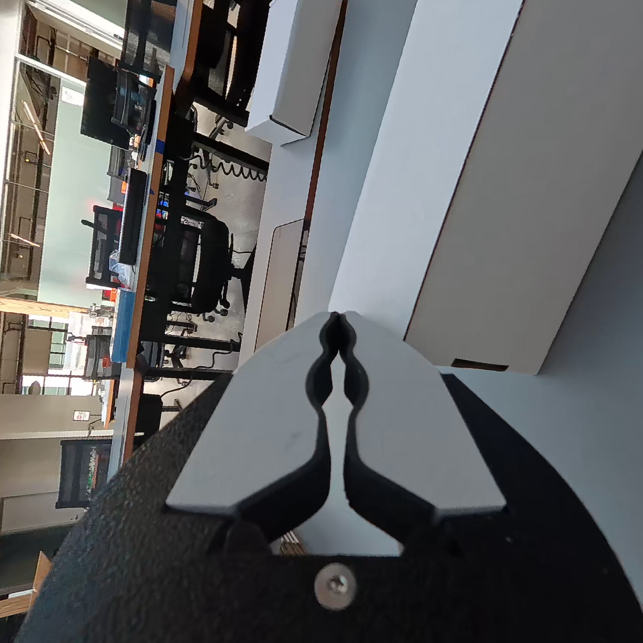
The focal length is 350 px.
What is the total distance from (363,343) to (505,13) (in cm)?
10.4

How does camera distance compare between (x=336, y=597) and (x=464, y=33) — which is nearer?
(x=336, y=597)

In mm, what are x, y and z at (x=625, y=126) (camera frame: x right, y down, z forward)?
(124, -78, 143)

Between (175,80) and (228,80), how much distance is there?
615 millimetres

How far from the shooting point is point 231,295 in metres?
3.155

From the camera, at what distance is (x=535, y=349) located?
16.7cm

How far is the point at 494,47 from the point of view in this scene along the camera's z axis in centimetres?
10.8

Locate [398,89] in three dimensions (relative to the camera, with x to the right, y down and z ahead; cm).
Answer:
(3.1, -8.9, 14.3)

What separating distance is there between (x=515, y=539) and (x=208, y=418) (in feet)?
0.215

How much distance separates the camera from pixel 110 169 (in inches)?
183.58

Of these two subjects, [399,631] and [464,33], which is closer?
[399,631]

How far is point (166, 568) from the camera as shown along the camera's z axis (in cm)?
5.3

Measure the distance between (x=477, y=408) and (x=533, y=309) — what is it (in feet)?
0.322

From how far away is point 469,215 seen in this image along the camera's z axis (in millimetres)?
117

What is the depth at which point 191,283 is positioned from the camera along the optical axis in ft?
7.455

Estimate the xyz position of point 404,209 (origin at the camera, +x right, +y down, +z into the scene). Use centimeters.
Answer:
(3.1, -4.0, 13.0)

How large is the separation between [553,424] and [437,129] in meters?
0.147

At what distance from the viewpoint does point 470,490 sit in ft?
0.203

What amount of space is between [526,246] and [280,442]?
4.85 inches

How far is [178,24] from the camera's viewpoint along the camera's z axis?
1.840m
